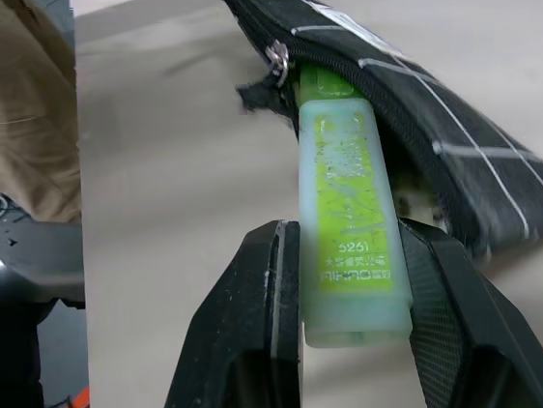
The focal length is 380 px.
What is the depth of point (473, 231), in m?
0.103
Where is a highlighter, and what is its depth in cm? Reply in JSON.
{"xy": [347, 214], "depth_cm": 9.1}
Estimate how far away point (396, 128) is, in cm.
12.1
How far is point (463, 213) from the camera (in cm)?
10.5
